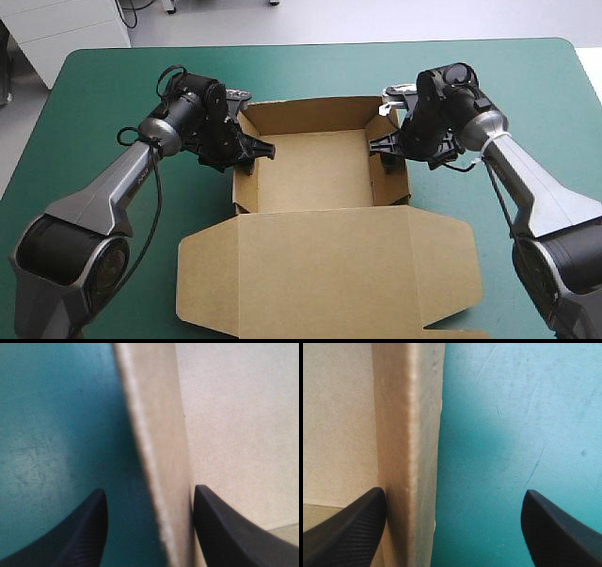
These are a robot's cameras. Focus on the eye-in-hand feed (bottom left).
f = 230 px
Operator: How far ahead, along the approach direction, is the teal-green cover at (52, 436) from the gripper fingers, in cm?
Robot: The teal-green cover at (52, 436) lies ahead of the gripper tips, along the gripper axis, by 6.9cm.
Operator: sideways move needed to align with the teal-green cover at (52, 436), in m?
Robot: Measured sideways from the fingers, the position of the teal-green cover at (52, 436) is 0.075m left.
